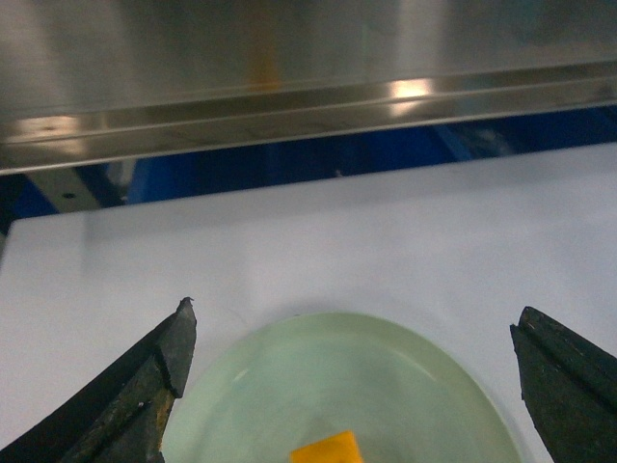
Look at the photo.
Does the end effector need a leftward or rightward shift to align with the green dish near (309, 378)?
=> Left
How far does the TCP still need to travel forward to reach the level of the green dish near (309, 378)?
=> 7.5 cm
Up-down offset from the TCP line to the green dish near (309, 378), per the wrist camera?
=> Down: 10.8 cm
